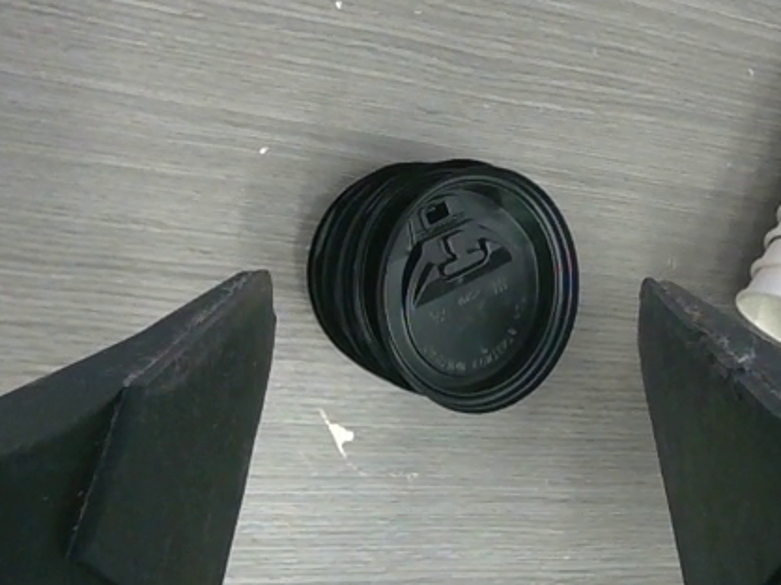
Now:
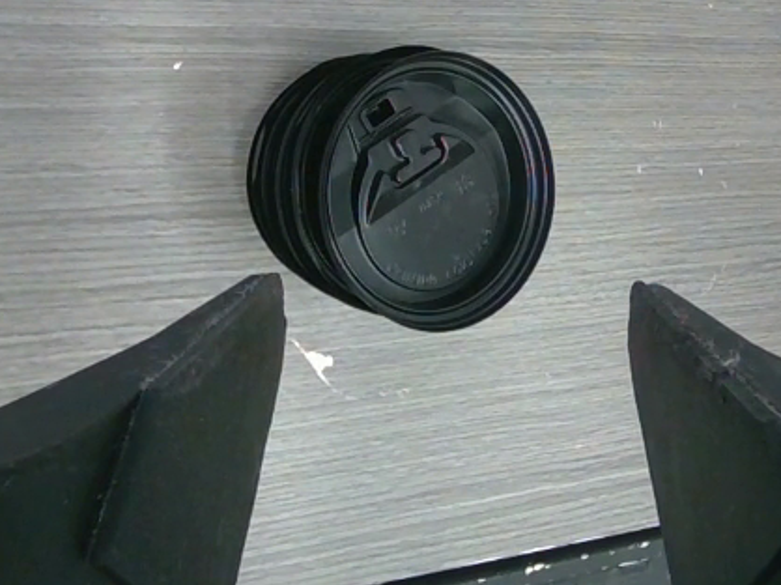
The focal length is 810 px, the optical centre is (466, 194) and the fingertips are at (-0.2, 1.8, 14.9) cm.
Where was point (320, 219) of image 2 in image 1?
[375, 296]
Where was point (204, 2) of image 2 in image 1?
[296, 100]
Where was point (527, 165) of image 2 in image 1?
[556, 276]
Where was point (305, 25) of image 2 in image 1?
[377, 131]
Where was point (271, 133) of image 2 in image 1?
[341, 216]
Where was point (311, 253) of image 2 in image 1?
[362, 327]
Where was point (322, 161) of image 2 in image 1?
[385, 244]
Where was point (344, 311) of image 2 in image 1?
[372, 389]
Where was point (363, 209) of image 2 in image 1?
[411, 294]
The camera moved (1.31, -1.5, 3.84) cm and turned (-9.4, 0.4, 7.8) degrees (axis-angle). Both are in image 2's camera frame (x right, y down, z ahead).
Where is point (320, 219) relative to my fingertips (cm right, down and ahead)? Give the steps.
Same point in image 1: (375, 296)
Lens distortion: small
Corrected for the turn = (375, 296) rotated by (9.4, -0.4, -7.8) degrees = (376, 175)
Shift in x = 376 - 320 = 56 px
Pixels from centre = 376 - 466 = -90 px
Depth = (focal length * move right - pixels from centre * move ahead) / shift = (810 * 1.31 - (-90) * 3.84) / 56 = (1061.1 - (-345.6)) / 56 = 1406.7 / 56 = 25.1 cm
Right of the camera = (x - centre x) * depth / focal length = (320 - 466) * 25.1 / 810 = -4.5 cm
Down from the camera = (y - centre y) * depth / focal length = (219 - 194) * 25.1 / 810 = 0.8 cm
Offset = (right, down, depth) - fingertips = (-4.5, 0.8, 25.1) - (-0.2, 1.8, 14.9) = (-4.3, -1.0, 10.2) cm
Between the fingers? no
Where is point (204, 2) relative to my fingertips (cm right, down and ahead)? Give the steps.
Same point in image 1: (296, 100)
Lens distortion: small
Corrected for the turn = (296, 100) rotated by (9.4, -0.4, -7.8) degrees = (264, -13)
Shift in x = 264 - 204 = 60 px
Pixels from centre = 264 - 466 = -202 px
Depth = (focal length * move right - pixels from centre * move ahead) / shift = (810 * 1.31 - (-202) * 3.84) / 60 = (1061.1 - (-775.68)) / 60 = 1836.78 / 60 = 30.6 cm
Right of the camera = (x - centre x) * depth / focal length = (204 - 466) * 30.6 / 810 = -9.9 cm
Down from the camera = (y - centre y) * depth / focal length = (2 - 194) * 30.6 / 810 = -7.3 cm
Offset = (right, down, depth) - fingertips = (-9.9, -7.3, 30.6) - (-0.2, 1.8, 14.9) = (-9.7, -9.1, 15.7) cm
Between the fingers? no
